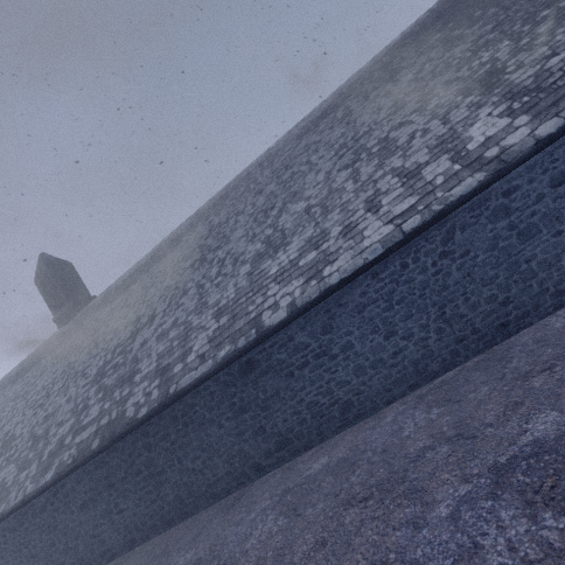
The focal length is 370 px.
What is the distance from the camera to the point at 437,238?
758 cm

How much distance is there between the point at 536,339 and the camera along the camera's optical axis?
259 inches

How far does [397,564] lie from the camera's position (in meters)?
4.18

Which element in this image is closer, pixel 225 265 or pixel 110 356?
pixel 225 265

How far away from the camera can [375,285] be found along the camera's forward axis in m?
8.14

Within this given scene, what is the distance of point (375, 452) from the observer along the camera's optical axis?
6830 millimetres

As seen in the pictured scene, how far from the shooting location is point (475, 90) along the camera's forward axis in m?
8.53

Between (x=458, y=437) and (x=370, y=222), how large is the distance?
4.79 metres

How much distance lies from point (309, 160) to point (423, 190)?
17.1 feet

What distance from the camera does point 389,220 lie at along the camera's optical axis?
818 centimetres

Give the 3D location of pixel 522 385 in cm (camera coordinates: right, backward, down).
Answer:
(362, -557, 153)

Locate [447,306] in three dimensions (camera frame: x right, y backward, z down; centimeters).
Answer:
(346, -770, 48)

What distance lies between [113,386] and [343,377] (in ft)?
25.8

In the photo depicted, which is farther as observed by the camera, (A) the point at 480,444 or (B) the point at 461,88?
(B) the point at 461,88

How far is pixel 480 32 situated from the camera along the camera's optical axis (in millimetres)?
9675

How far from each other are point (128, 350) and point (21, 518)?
5807 mm

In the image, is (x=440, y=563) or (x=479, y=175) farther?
(x=479, y=175)

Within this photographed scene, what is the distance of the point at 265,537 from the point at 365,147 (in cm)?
935

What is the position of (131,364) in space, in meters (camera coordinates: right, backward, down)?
(-4.84, -12.58, 2.59)

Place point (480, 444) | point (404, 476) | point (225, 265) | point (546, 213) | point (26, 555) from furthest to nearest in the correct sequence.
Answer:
point (26, 555)
point (225, 265)
point (546, 213)
point (404, 476)
point (480, 444)

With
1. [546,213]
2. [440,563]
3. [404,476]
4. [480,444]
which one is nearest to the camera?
[440,563]

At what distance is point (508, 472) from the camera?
13.9 ft

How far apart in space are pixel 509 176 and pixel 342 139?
5.73m
